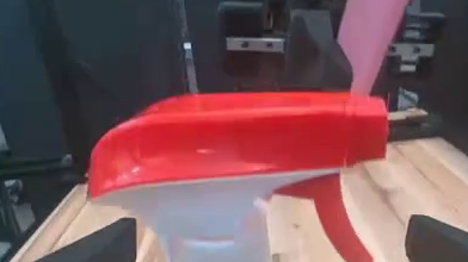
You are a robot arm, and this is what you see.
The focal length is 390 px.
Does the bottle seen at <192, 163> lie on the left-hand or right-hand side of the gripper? left
